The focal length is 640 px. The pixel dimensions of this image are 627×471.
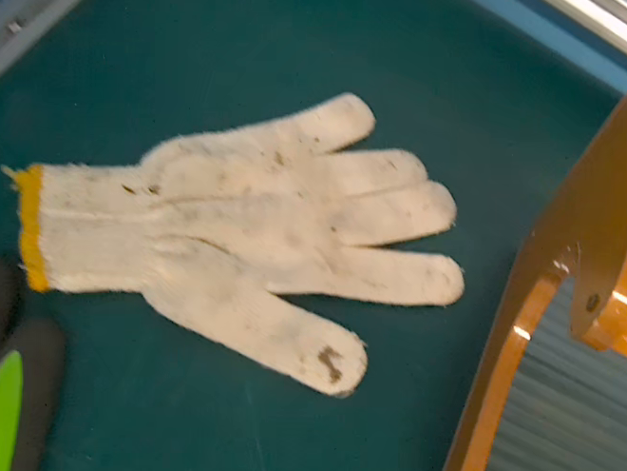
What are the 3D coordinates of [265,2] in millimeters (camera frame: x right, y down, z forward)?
(-22, -137, 453)

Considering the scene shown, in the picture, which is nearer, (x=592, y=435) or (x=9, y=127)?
(x=592, y=435)

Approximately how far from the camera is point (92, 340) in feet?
1.102

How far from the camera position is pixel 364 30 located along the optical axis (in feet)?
1.488

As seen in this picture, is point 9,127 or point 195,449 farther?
point 9,127

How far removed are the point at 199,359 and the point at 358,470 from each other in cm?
9.0

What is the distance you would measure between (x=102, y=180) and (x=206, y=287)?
69mm

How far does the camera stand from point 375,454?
319 mm

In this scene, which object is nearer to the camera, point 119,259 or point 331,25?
point 119,259

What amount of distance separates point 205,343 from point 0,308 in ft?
0.257

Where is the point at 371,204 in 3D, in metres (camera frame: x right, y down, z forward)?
(0.036, -0.016, 0.380)

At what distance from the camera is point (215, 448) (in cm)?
31.5

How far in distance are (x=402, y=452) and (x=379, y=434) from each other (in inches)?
0.56

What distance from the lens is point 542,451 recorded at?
31.5cm

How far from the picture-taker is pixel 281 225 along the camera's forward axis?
36.6 cm

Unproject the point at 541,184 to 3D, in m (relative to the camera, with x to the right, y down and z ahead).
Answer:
(0.151, -0.033, 0.412)

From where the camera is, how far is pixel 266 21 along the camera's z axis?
0.445 metres

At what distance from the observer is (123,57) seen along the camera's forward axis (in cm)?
41.7

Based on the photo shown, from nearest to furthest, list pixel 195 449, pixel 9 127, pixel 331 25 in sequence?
pixel 195 449
pixel 9 127
pixel 331 25

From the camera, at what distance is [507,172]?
41.3cm

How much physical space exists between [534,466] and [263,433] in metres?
0.135

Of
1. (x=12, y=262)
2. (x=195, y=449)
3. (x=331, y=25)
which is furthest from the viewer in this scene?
(x=331, y=25)

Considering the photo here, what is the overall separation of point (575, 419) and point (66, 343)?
24.7cm
